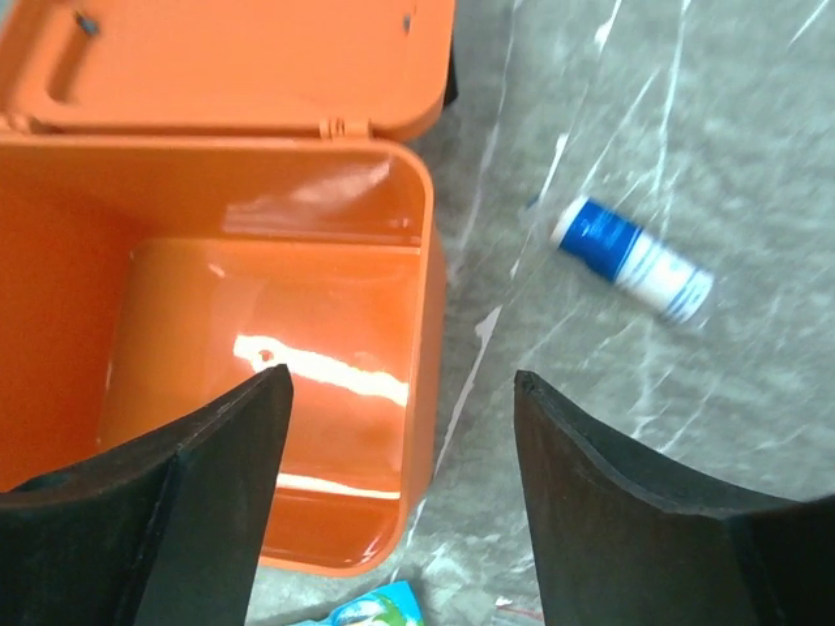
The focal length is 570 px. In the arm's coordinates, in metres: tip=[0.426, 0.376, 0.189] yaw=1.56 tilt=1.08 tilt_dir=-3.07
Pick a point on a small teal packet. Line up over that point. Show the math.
Small teal packet: at (376, 603)
Spot straight below the gripper: (429, 393)
Gap right in the image ≈ -0.044 m
Gap up in the image ≈ -0.102 m
Image right, in the arm's axes = (cos(yaw), sin(yaw)) = (cos(1.56), sin(1.56)) = (0.011, 1.000)
Image up, in the arm's axes = (-sin(yaw), cos(yaw)) = (-1.000, 0.011)
Move = gap right · image right + gap up · image up = -0.044 · (0.011, 1.000) + (-0.102) · (-1.000, 0.011) = (0.102, -0.045) m
New position = tip + move = (0.426, 0.376) + (0.102, -0.045) = (0.528, 0.331) m
Length of the move = √(0.102² + (-0.045)²) = 0.111 m
Lined up already (within 0.02 m)? 0.111 ≥ 0.02, so no
